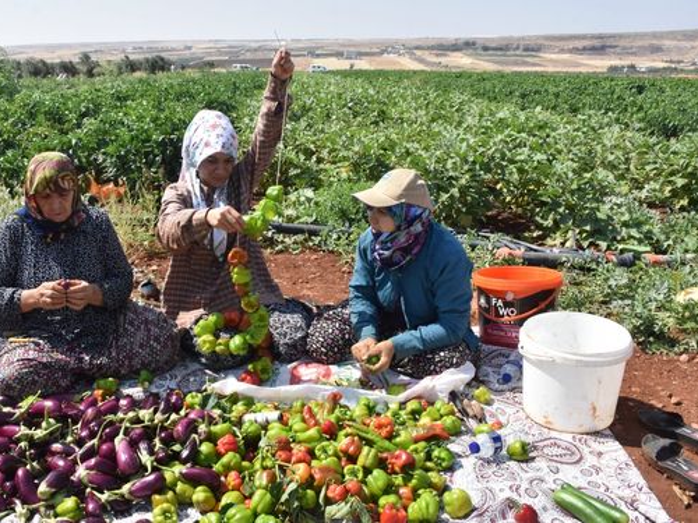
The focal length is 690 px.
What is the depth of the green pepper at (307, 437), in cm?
315.6
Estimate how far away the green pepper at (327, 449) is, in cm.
305.5
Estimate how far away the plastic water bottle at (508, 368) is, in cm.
398.2
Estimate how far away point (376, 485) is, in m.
2.848
